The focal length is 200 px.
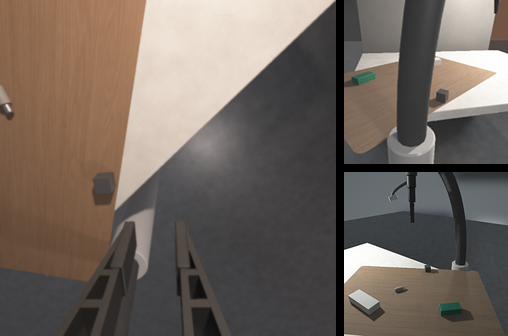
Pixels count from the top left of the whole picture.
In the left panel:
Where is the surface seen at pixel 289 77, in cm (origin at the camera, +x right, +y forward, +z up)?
(53.0, 88.5, 39.5)

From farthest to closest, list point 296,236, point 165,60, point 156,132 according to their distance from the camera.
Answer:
point 296,236 > point 156,132 > point 165,60

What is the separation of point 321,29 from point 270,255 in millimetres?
1165

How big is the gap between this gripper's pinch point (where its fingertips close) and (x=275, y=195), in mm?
1128

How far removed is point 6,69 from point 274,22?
1.313 ft

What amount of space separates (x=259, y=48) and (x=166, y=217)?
0.96m

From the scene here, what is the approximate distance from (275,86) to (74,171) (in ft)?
2.98

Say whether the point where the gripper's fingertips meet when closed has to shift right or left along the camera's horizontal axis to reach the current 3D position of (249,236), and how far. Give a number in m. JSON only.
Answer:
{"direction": "right", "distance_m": 0.483}

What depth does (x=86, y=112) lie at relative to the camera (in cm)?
33.1

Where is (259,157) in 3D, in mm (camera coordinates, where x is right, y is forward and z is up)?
(458, 1012, 55)

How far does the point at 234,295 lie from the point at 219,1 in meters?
1.55

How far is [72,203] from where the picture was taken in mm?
391

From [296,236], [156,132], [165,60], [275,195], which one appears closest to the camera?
[165,60]

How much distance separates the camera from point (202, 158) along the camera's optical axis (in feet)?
3.34

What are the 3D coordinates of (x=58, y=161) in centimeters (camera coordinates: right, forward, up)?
(-19.4, 36.2, 1.1)

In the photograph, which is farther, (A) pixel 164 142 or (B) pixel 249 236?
(B) pixel 249 236

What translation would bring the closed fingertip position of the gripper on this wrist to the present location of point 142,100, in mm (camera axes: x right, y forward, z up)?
(-33, 198, 149)

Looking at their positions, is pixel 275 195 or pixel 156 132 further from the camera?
pixel 275 195

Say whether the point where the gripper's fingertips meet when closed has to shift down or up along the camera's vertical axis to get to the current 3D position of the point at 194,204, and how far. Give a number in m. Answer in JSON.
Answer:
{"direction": "down", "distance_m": 0.160}

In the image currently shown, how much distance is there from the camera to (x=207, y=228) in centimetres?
116.5

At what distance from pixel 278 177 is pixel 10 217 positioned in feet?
3.59

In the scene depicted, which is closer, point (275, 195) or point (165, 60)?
point (165, 60)

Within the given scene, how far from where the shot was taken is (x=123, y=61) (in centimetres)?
30.5

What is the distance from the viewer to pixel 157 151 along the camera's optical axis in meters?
0.35

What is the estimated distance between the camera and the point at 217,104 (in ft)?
1.07

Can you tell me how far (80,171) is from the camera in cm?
36.8

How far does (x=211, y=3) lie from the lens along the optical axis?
280mm
